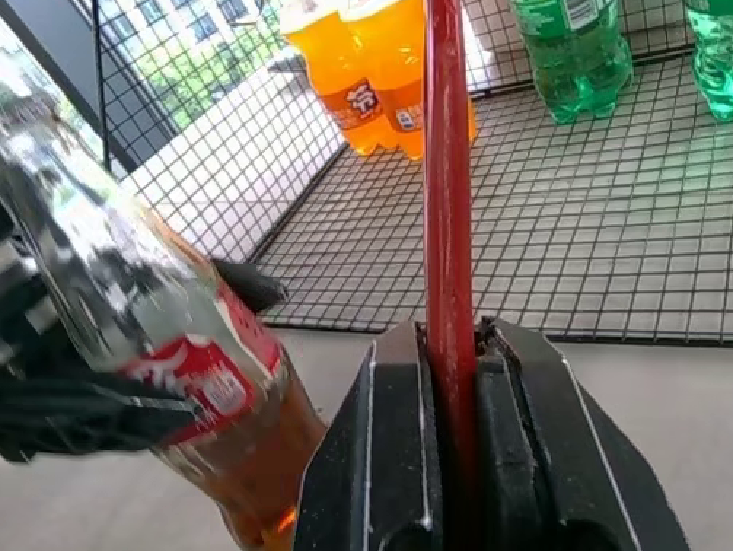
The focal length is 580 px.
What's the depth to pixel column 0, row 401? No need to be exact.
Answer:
Approx. 18 cm.
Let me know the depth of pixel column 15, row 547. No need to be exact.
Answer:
Approx. 32 cm.
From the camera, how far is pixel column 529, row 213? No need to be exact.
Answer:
Approx. 34 cm.
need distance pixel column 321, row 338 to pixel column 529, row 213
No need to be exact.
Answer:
Approx. 14 cm.
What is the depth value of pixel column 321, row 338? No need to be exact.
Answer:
Approx. 34 cm.
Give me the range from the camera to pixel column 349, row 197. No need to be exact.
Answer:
Approx. 45 cm.
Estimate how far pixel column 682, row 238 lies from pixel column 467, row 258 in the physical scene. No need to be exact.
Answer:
Approx. 23 cm.
